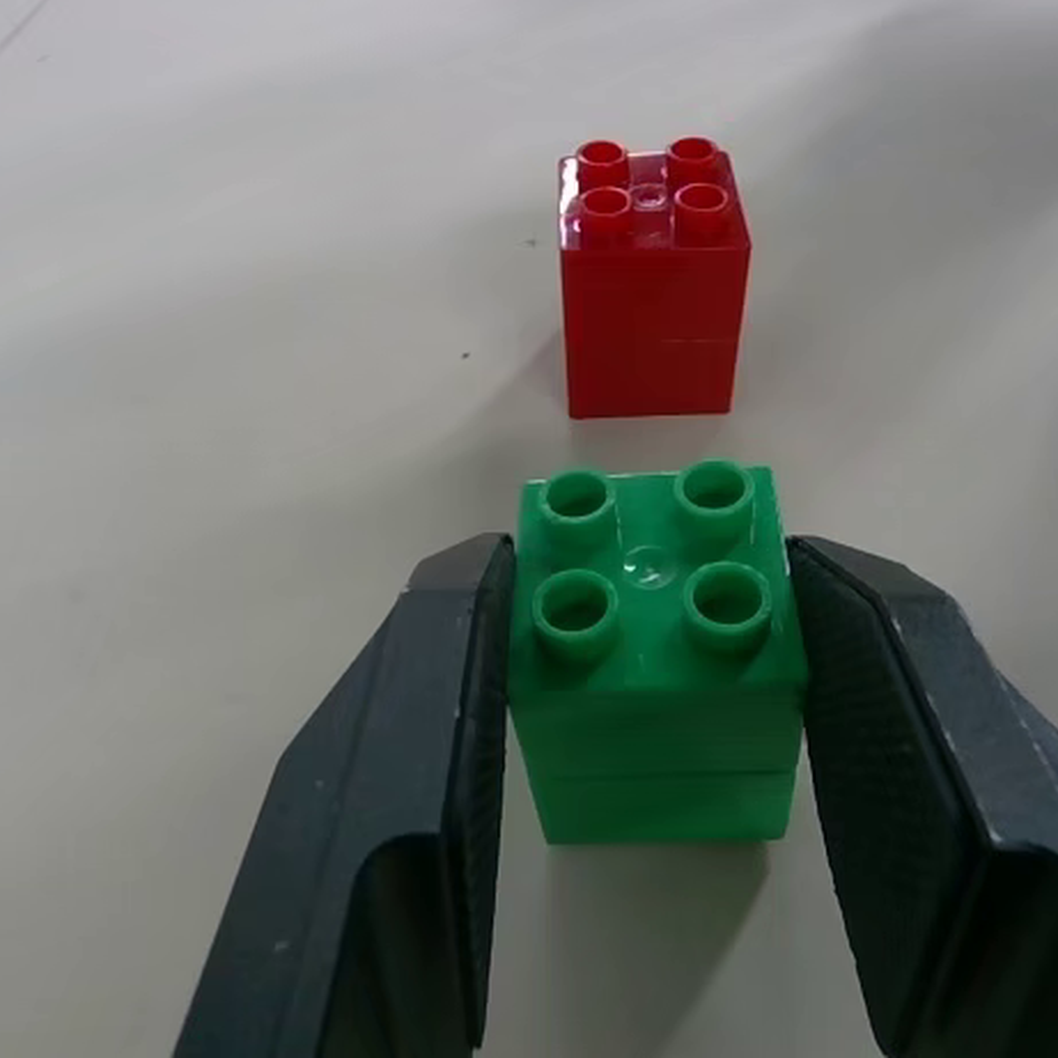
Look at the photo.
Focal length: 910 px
1. Not the length, the width: how wide is the red cube at pixel (650, 232), in metres? Answer in JSON.
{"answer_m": 0.030}
2. How long is the red cube at pixel (650, 232) please, in metres? Answer in JSON.
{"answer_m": 0.047}
3. Report the depth value at the green cube at pixel (657, 639). [metres] Answer in JSON.
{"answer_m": 0.094}
4. Camera distance of the red cube at pixel (650, 232), in metres? Answer in JSON.
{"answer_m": 0.149}
